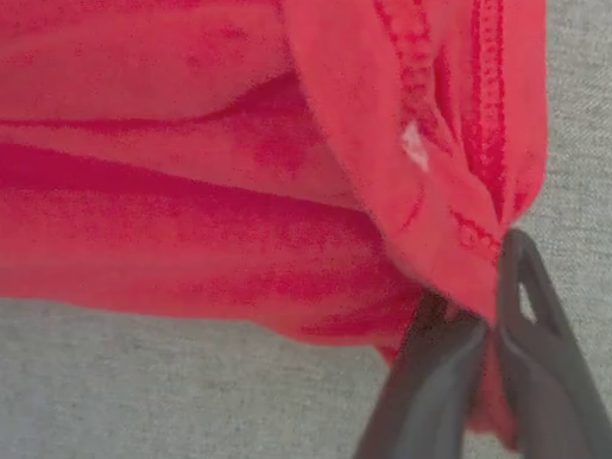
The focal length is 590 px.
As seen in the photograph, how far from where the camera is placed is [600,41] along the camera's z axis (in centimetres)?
11.6

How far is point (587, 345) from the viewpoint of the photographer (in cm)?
12.6

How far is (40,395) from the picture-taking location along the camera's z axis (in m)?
0.158

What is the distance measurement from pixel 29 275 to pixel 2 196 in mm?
17

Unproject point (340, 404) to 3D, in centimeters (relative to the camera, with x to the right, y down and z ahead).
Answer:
(0.9, 4.1, 14.2)

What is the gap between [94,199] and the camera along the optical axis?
0.135m

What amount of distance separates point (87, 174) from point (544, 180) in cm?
9.7

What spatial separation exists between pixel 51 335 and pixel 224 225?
57mm

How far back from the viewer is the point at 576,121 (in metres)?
0.119

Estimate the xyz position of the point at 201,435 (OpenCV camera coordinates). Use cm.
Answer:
(-2.3, 4.8, 15.1)

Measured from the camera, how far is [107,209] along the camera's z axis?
13.2cm

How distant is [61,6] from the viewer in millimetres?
141

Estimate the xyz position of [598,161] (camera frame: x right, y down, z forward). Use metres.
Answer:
(0.064, -0.015, 0.119)

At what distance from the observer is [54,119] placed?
0.136 metres

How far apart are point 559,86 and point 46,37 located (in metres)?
0.106

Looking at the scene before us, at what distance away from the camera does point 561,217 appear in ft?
0.404
